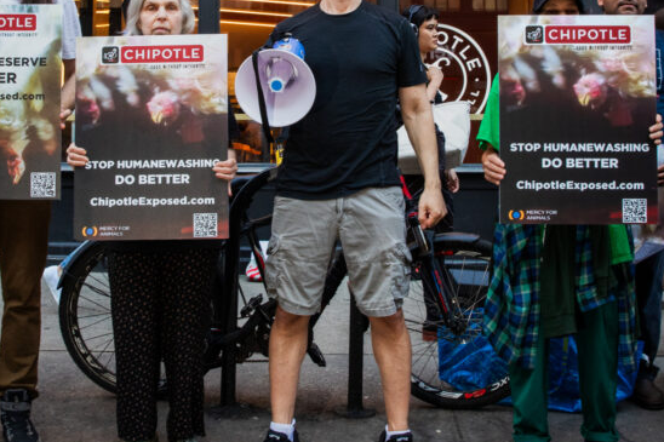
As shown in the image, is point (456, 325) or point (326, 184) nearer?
point (326, 184)

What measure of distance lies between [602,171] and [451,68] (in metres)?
4.67

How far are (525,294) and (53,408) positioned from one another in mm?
2198

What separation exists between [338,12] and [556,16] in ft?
2.63

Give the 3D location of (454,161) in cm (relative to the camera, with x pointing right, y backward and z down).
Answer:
(65, -424, -32)

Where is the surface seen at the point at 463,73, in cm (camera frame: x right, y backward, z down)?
(124, -743, -140)

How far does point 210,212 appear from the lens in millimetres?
2928

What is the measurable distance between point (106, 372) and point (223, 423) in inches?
28.1

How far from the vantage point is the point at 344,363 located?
174 inches

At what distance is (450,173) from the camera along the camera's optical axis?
160 inches

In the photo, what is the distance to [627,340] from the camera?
10.6ft

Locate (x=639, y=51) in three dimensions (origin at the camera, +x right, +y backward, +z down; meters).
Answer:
(1.12, -2.90, -0.62)

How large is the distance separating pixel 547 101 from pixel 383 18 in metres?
0.69

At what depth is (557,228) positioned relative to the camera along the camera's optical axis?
3.09 m

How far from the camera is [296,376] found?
312 cm

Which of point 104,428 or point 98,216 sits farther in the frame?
point 104,428

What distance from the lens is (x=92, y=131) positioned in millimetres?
2901

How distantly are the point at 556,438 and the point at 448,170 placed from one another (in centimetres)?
140

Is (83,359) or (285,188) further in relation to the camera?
(83,359)

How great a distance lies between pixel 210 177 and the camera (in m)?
2.93

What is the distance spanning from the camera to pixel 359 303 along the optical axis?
297cm
